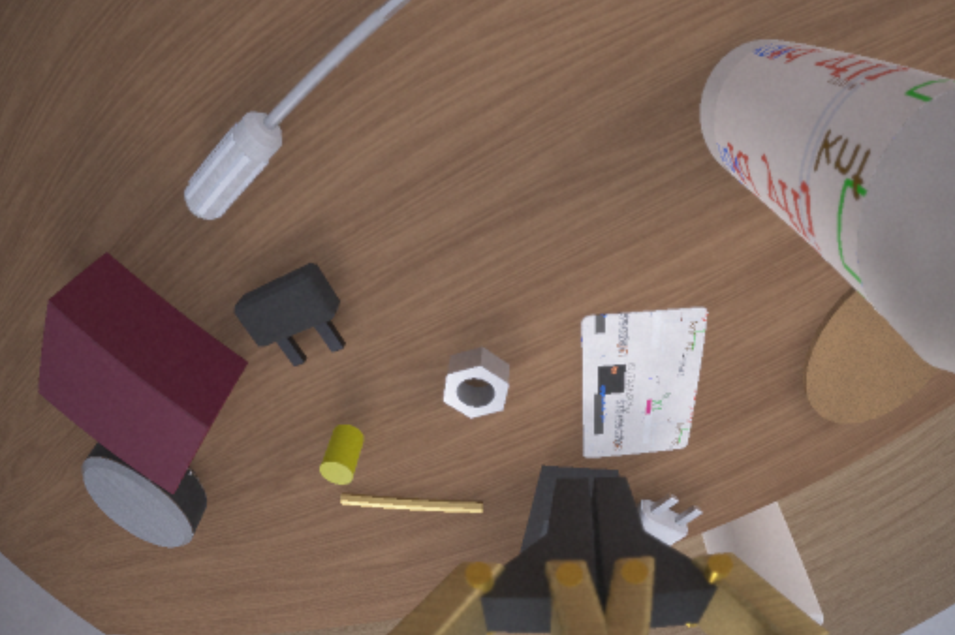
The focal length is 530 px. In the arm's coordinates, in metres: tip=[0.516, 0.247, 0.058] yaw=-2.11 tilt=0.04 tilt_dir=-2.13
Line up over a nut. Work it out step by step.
Nut: at (476, 395)
Spot straight below the gripper: (556, 261)
Gap right in the picture ~ -0.035 m
Gap up in the picture ~ -0.062 m
Picture right, in the arm's axes = (cos(yaw), sin(yaw)) = (cos(-2.11), sin(-2.11)) = (-0.513, -0.858)
Picture up, in the arm's axes = (-sin(yaw), cos(yaw)) = (0.858, -0.513)
Move = gap right * picture right + gap up * picture up = -0.035 * (-0.513, -0.858) + (-0.062) * (0.858, -0.513) = (-0.035, 0.062) m
Target = tip + move = (0.516, 0.247) + (-0.035, 0.062) = (0.481, 0.309) m
Length of the move = sqrt((-0.035)**2 + 0.062**2) = 0.071 m
Lined up already (within 0.02 m)? 0.071 >= 0.02, so no
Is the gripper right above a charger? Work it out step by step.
Charger: at (666, 521)
Spot straight below the gripper: (556, 261)
Gap right in the picture ~ 0.064 m
Gap up in the picture ~ -0.159 m
Picture right, in the arm's axes = (cos(yaw), sin(yaw)) = (cos(-2.11), sin(-2.11)) = (-0.513, -0.858)
Picture up, in the arm's axes = (-sin(yaw), cos(yaw)) = (0.858, -0.513)
Move = gap right * picture right + gap up * picture up = 0.064 * (-0.513, -0.858) + (-0.159) * (0.858, -0.513) = (-0.169, 0.027) m
Target = tip + move = (0.516, 0.247) + (-0.169, 0.027) = (0.347, 0.274) m
Length of the move = sqrt((-0.169)**2 + 0.027**2) = 0.171 m
Lined up (within 0.02 m)? 0.171 >= 0.02, so no
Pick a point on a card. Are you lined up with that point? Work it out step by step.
Card: at (640, 380)
Spot straight below the gripper: (556, 261)
Gap right in the picture ~ 0.038 m
Gap up in the picture ~ -0.060 m
Picture right, in the arm's axes = (cos(yaw), sin(yaw)) = (cos(-2.11), sin(-2.11)) = (-0.513, -0.858)
Picture up, in the arm's axes = (-sin(yaw), cos(yaw)) = (0.858, -0.513)
Move = gap right * picture right + gap up * picture up = 0.038 * (-0.513, -0.858) + (-0.060) * (0.858, -0.513) = (-0.071, -0.002) m
Target = tip + move = (0.516, 0.247) + (-0.071, -0.002) = (0.445, 0.245) m
Length of the move = sqrt((-0.071)**2 + (-0.002)**2) = 0.071 m
Lined up (within 0.02 m)? 0.071 >= 0.02, so no
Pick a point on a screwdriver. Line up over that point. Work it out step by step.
Screwdriver: at (264, 130)
Spot straight below the gripper: (556, 261)
Gap right in the picture ~ -0.101 m
Gap up in the picture ~ 0.061 m
Picture right, in the arm's axes = (cos(yaw), sin(yaw)) = (cos(-2.11), sin(-2.11)) = (-0.513, -0.858)
Picture up, in the arm's axes = (-sin(yaw), cos(yaw)) = (0.858, -0.513)
Move = gap right * picture right + gap up * picture up = -0.101 * (-0.513, -0.858) + 0.061 * (0.858, -0.513) = (0.104, 0.055) m
Target = tip + move = (0.516, 0.247) + (0.104, 0.055) = (0.620, 0.302) m
Length of the move = sqrt(0.104**2 + 0.055**2) = 0.118 m
Lined up already (within 0.02 m)? 0.118 >= 0.02, so no
